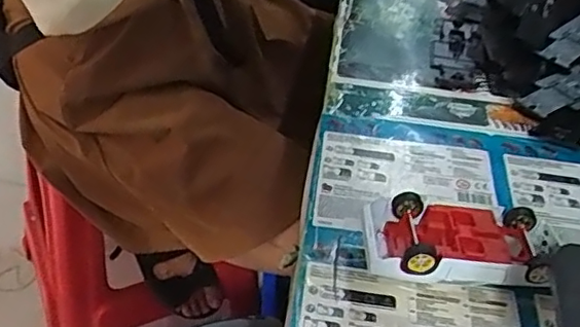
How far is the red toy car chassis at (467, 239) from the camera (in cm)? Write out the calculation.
Opposite edges: (367, 260), (547, 267)
Actual span ≈ 11.9 cm
Apparent span = √((547 - 367)² + (267 - 260)²) = 180 px
Focal length ≈ 620 px
Distance from the camera = focal length · actual span / apparent span = 620 · 11.9 / 180 = 41.0 cm
